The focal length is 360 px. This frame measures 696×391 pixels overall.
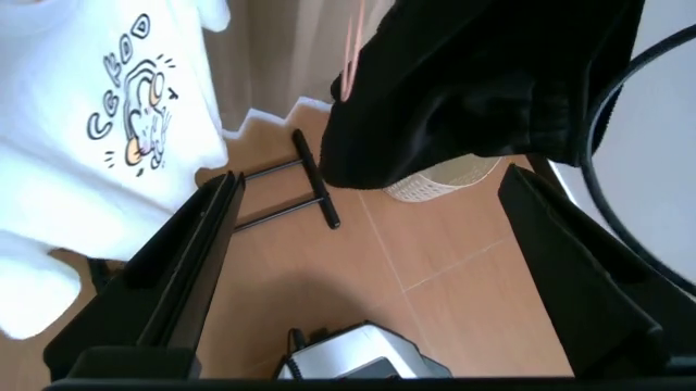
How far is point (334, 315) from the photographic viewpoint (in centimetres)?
118.8

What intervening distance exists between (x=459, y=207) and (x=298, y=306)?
73.8 cm

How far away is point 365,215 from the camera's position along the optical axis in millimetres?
1323

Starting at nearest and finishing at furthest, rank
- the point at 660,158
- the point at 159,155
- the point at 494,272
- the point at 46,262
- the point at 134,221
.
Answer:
the point at 46,262 < the point at 134,221 < the point at 159,155 < the point at 660,158 < the point at 494,272

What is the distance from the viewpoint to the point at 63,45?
315mm

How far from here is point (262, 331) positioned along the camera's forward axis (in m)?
1.12

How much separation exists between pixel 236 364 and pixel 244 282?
24.4cm

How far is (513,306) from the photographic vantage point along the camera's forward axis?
1.36 meters

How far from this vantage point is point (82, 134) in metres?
0.39

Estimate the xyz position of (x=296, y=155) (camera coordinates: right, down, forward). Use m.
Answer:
(-0.204, -0.146, 1.317)

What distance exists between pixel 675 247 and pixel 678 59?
0.61 m

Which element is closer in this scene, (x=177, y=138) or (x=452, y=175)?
(x=177, y=138)

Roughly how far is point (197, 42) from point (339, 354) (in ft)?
2.65

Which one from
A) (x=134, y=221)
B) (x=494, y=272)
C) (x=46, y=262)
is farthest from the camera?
(x=494, y=272)

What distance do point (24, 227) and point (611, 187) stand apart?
160.1 centimetres

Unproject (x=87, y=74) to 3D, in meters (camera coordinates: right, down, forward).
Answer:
(-0.271, -0.124, 0.357)

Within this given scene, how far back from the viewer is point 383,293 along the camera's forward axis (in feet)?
4.10

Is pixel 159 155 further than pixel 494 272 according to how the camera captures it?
No

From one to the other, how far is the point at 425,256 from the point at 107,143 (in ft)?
3.66

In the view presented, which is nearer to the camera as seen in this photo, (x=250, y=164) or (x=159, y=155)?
(x=159, y=155)

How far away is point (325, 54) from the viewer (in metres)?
1.13

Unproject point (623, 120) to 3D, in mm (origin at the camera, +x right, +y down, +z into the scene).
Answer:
(911, -253, 1194)

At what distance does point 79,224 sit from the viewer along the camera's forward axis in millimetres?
369
